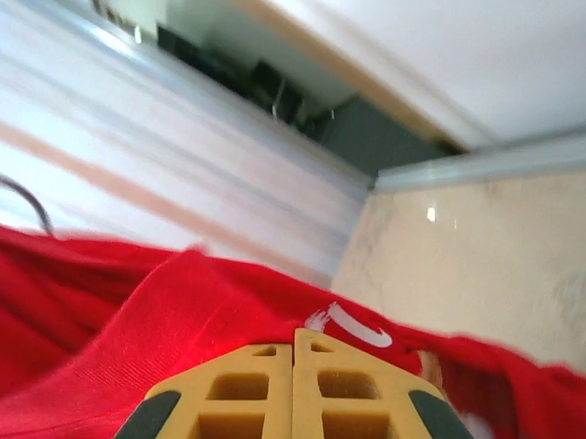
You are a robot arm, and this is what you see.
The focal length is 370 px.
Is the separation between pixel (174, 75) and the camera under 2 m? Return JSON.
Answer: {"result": true}
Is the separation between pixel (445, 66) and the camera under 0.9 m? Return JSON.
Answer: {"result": true}
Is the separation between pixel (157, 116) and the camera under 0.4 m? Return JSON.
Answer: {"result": false}
